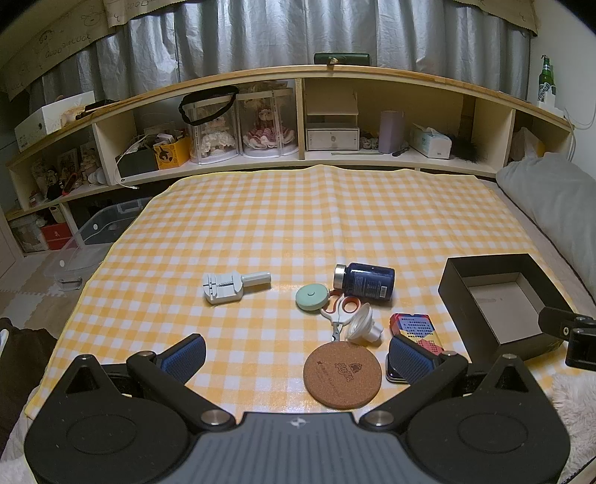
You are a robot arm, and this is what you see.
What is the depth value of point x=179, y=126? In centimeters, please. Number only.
87.7

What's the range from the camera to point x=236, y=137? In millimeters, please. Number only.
823

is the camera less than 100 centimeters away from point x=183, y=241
Yes.

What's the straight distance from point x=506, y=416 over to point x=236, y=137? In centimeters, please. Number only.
94.3

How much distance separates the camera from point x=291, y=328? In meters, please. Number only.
0.388

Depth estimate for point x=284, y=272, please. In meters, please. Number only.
0.476

